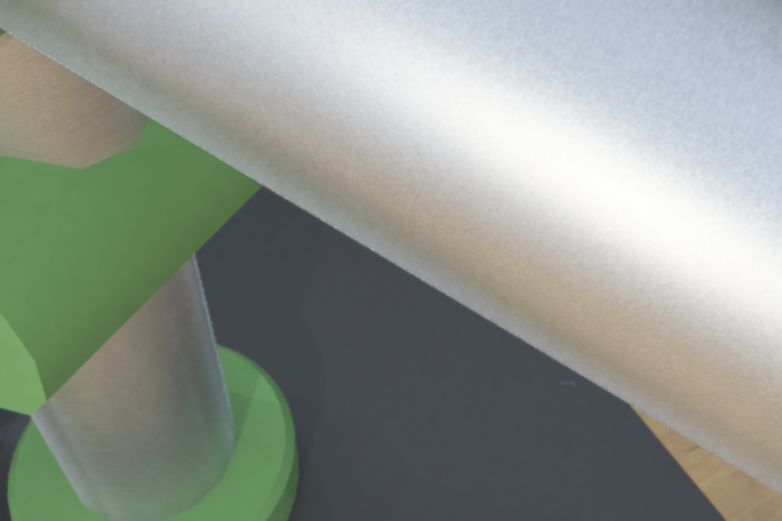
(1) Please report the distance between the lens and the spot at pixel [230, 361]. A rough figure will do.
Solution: Looks like 39 centimetres.
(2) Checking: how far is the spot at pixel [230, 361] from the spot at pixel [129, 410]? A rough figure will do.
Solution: Approximately 12 centimetres.
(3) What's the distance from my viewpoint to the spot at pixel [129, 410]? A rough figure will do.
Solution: 27 centimetres, roughly.
